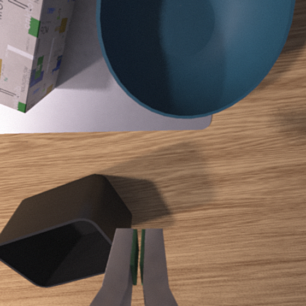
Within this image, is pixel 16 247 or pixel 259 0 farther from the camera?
pixel 16 247

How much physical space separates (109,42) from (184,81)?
87mm

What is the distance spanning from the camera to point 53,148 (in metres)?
0.298

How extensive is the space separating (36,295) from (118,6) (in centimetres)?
61.2

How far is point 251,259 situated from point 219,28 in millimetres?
428

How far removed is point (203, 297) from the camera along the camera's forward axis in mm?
530

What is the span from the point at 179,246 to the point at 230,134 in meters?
0.244

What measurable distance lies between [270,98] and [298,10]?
89 mm

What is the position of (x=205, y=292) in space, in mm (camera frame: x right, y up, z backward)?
(123, -325, -517)

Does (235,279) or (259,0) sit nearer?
(259,0)

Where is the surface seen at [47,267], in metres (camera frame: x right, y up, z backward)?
(-0.170, -0.185, -0.358)

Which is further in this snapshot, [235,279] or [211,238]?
[235,279]

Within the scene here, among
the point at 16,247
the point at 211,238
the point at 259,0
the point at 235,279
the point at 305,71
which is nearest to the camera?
the point at 259,0

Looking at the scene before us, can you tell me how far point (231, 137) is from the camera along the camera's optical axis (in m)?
0.292

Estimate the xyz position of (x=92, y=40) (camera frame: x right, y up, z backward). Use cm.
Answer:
(-6.2, 11.5, -22.7)

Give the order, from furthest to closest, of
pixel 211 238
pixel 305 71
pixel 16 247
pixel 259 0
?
pixel 211 238 → pixel 16 247 → pixel 305 71 → pixel 259 0

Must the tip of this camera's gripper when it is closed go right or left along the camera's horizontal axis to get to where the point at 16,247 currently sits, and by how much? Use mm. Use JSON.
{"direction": "left", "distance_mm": 191}

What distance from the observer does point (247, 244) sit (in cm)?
41.8

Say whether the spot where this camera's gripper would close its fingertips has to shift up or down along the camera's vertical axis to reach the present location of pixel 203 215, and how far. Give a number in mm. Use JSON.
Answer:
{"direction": "down", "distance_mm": 59}

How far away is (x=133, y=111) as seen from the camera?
0.269 m

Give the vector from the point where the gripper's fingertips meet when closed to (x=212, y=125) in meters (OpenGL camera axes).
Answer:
(0.083, 0.082, -0.162)

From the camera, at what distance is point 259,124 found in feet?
0.926

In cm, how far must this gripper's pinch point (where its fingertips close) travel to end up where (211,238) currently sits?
32.8

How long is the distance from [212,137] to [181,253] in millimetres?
260

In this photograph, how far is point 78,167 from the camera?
1.035ft

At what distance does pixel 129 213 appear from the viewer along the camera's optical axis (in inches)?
14.22

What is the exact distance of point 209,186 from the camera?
33.8 centimetres
